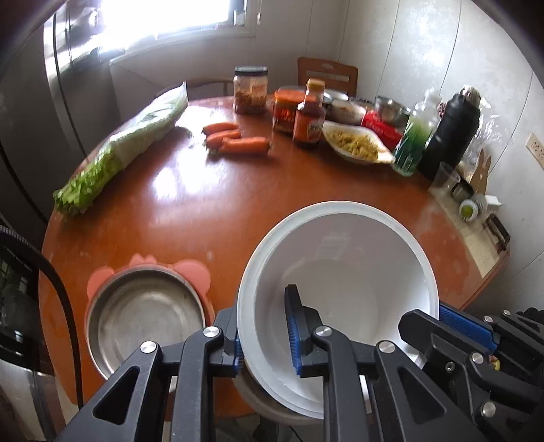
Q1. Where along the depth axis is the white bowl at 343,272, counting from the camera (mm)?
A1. approx. 127 millimeters

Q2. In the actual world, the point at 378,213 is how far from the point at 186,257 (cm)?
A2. approx. 22.9 centimeters

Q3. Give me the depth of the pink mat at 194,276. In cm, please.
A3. approx. 20.6 centimeters

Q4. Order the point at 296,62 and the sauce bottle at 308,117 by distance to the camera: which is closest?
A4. the sauce bottle at 308,117

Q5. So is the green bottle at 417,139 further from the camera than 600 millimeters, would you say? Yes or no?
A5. no

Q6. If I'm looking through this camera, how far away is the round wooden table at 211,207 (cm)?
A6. approx. 30.6 centimeters

